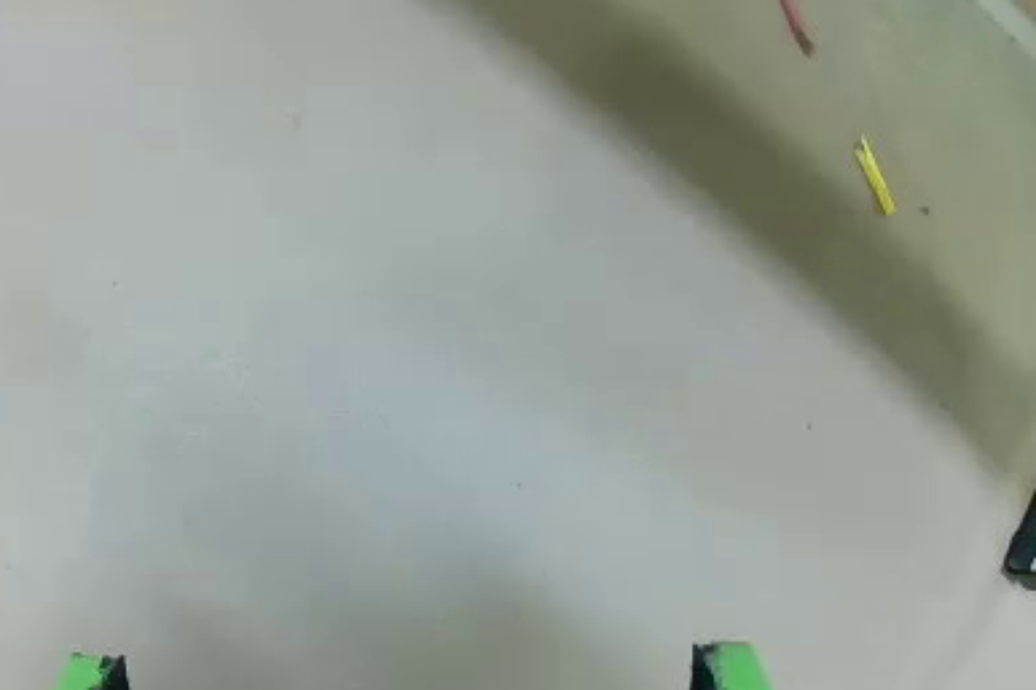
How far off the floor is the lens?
24.8 centimetres
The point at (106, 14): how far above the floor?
0.0 centimetres
